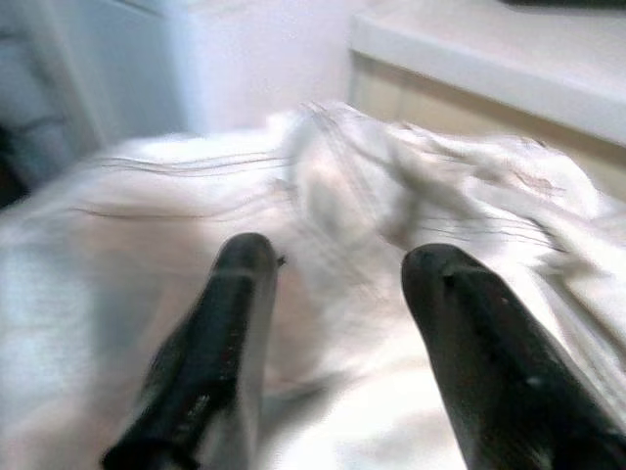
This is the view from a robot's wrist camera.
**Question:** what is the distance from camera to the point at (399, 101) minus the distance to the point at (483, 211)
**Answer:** By about 22.9cm.

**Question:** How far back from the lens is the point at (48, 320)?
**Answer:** Close to 15.5cm.

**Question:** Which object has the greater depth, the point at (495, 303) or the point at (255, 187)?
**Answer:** Looks like the point at (255, 187).

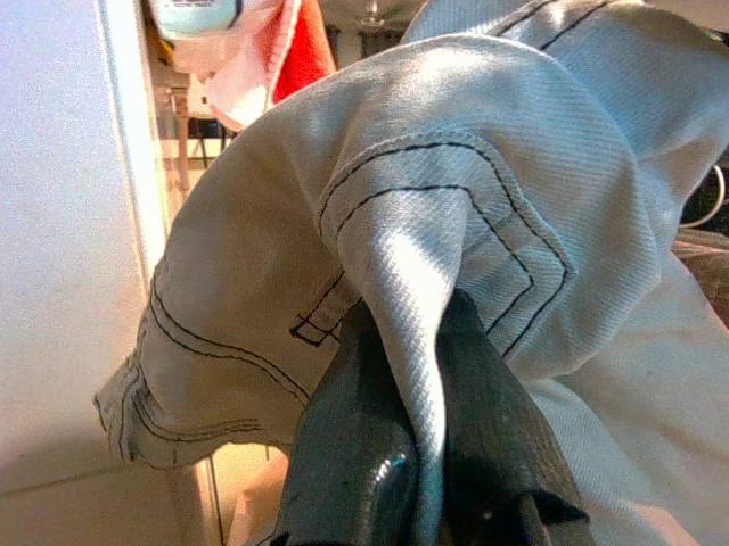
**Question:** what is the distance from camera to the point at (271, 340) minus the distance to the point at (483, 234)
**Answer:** By about 4.1cm.

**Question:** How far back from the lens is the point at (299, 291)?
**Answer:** Close to 11.3cm.

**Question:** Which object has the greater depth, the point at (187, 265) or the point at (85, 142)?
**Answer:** Looks like the point at (85, 142).

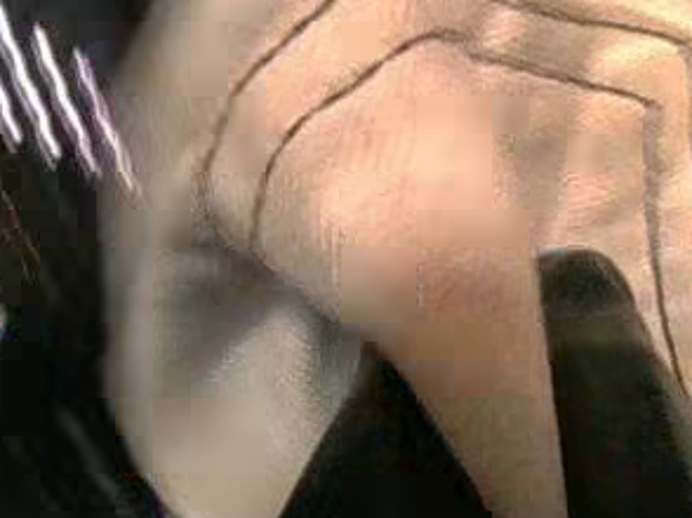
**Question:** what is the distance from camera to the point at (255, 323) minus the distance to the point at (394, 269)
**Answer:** By about 3.2cm.

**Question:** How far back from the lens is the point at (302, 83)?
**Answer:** Close to 7.5cm.

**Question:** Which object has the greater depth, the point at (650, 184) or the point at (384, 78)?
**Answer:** Looks like the point at (650, 184).

